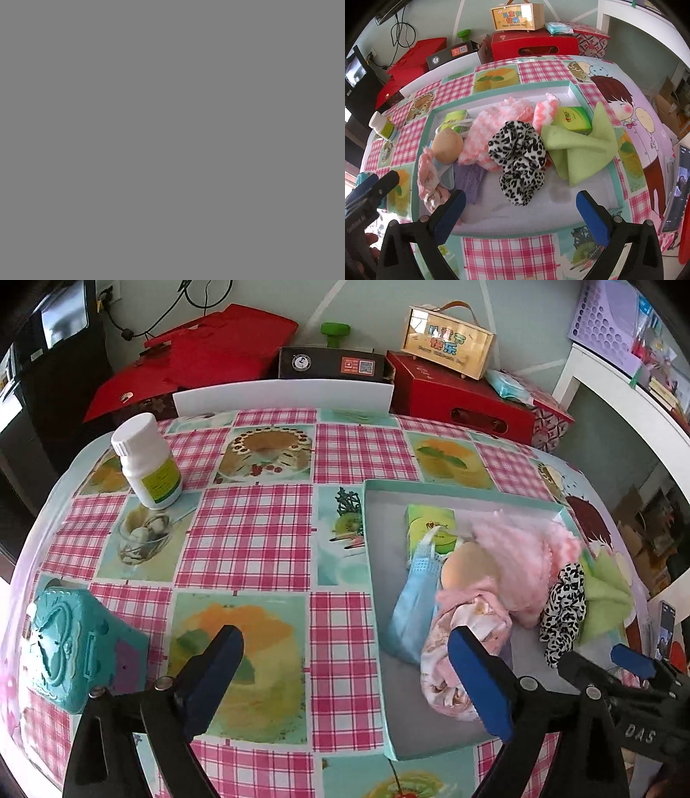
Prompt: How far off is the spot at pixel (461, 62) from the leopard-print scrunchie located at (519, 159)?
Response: 43.0 centimeters

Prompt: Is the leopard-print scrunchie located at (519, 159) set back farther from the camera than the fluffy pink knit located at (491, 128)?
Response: no

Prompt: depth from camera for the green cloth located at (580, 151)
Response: 12.9 centimeters

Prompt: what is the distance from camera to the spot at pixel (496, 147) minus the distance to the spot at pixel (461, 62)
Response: -22.1 centimeters

